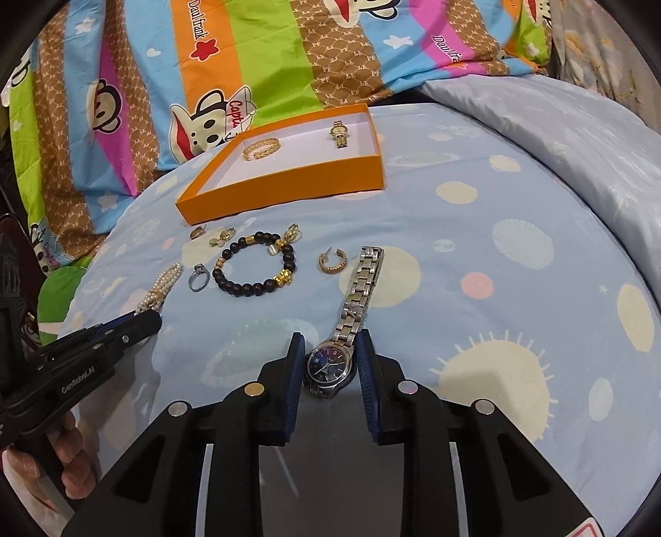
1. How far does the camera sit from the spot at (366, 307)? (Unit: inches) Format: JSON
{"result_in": 5.3}
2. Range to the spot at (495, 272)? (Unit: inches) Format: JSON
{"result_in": 5.1}
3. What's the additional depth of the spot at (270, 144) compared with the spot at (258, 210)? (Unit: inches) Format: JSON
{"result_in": 4.8}
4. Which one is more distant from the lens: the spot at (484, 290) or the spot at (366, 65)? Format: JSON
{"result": "spot at (366, 65)"}
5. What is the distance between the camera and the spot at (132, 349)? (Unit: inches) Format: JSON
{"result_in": 6.2}
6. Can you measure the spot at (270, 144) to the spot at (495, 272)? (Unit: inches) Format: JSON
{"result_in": 13.8}
